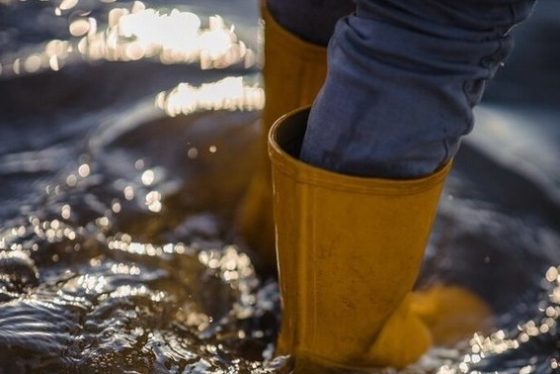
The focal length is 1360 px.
<question>Where along the depth axis is the yellow rubber boot seen at (282, 96), counting from the camera?</question>
<answer>1.32 metres.</answer>
<question>Which is at less depth: pixel (143, 120) or pixel (291, 195)?</question>
<answer>Pixel (291, 195).</answer>
<question>From the camera, how far is pixel (392, 310)?</question>
<answer>1.17 metres.</answer>
<question>What is the depth value of pixel (247, 341)?</question>
<answer>1.25 metres.</answer>
<question>How far off is the yellow rubber boot seen at (282, 96) from pixel (247, 341)?</question>
<answer>0.24 metres.</answer>
